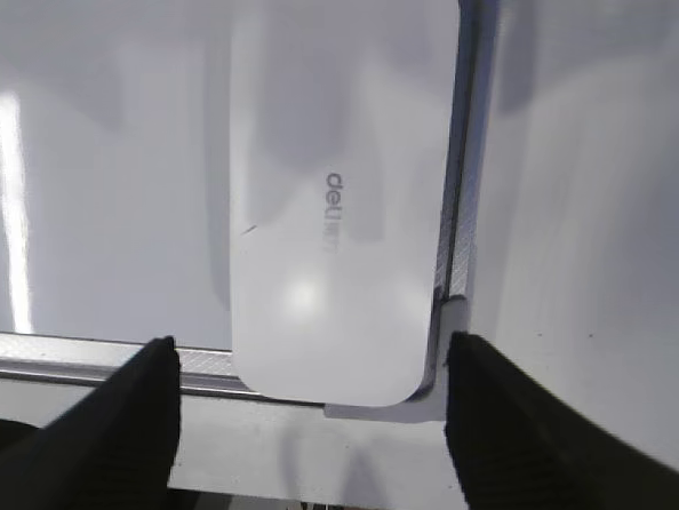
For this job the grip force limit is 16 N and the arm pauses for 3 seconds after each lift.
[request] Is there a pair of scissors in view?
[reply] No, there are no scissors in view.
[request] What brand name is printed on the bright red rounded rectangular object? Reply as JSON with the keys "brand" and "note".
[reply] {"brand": "deli", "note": "The rounded rectangular object is white, not bright red."}
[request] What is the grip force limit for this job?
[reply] The grip force limit is 16 N.
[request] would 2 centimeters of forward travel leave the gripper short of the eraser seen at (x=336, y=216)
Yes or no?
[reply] Yes
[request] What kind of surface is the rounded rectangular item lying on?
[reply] It is lying on a smooth, pale, shiny board at the corner of its metal frame.
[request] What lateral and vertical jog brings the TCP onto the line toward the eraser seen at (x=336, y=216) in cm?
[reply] right: 0.9 and up: 1.6
